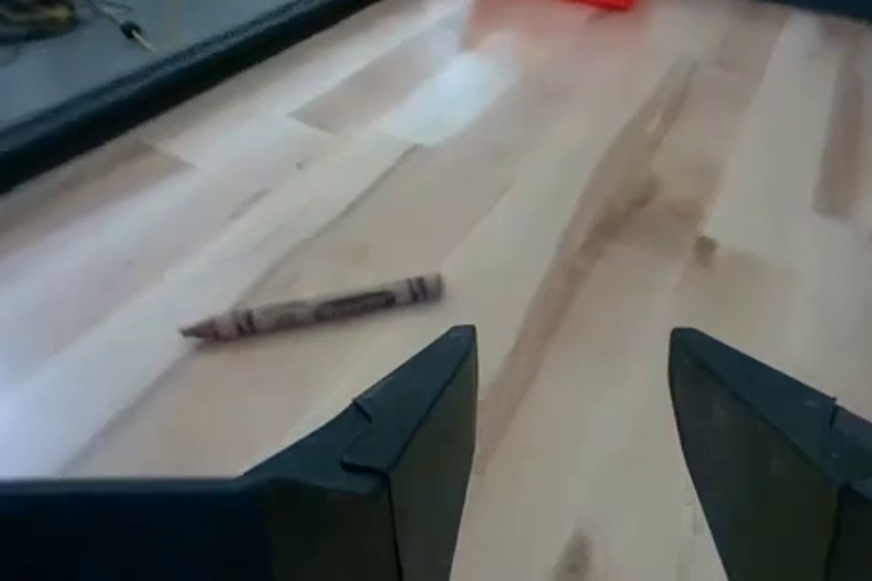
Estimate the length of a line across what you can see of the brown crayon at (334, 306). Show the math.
Real size: about 9.1 cm
Opposite edges: (182, 334), (442, 287)
Apparent size = sqrt((442 - 182)^2 + (334 - 287)^2) = 264 px
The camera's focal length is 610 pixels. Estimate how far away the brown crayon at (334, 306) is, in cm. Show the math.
Distance from the camera = focal length * real size / apparent size = 610 * 9.1 / 264 = 21.0 cm
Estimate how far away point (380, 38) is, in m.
0.40
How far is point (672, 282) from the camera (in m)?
0.25
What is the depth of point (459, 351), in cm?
9.3
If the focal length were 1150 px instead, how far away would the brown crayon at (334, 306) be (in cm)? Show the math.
Distance from the camera = focal length * real size / apparent size = 1150 * 9.1 / 264 = 39.6 cm
